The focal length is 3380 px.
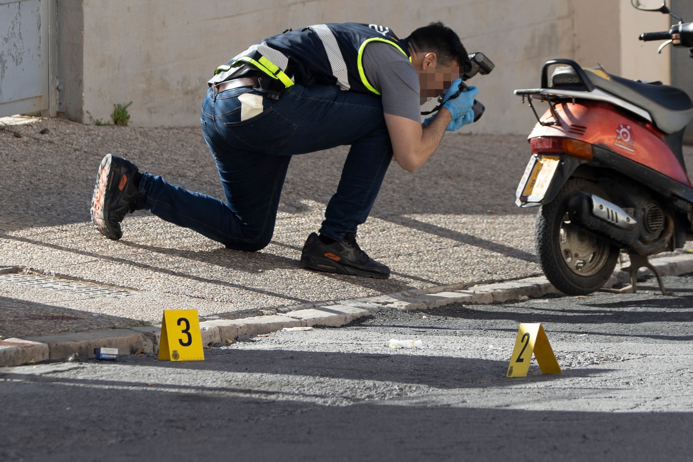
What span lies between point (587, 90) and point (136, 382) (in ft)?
15.9

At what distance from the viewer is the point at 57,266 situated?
639 inches

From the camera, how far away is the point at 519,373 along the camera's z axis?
42.0 feet

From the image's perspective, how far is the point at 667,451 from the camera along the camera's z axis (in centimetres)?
1065

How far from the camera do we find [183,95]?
23.6m

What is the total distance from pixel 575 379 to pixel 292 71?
3.97 m

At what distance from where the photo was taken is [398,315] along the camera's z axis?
1566 cm

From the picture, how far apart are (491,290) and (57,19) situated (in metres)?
6.23

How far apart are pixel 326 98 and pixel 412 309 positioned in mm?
1127

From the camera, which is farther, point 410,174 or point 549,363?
point 410,174

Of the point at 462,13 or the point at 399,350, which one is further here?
the point at 462,13

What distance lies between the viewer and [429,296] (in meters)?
16.3

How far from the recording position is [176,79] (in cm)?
2340

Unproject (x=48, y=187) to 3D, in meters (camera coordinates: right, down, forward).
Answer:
(-1.71, -0.25, 19.38)

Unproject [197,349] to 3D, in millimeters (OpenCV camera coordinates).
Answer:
(-587, 469, 13344)

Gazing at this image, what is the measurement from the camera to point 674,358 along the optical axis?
45.0 ft

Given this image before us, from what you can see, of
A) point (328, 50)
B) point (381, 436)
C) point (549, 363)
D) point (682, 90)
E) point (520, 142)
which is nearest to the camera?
point (381, 436)

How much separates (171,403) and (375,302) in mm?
4284

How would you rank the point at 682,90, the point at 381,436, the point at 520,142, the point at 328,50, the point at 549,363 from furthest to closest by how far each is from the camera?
the point at 520,142 → the point at 682,90 → the point at 328,50 → the point at 549,363 → the point at 381,436

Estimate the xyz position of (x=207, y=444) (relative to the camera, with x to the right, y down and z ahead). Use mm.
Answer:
(-435, 668, 10616)

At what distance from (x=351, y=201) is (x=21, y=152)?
4435 mm

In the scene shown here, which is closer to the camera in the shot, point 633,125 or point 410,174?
point 633,125

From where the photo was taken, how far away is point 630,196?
16.9 metres
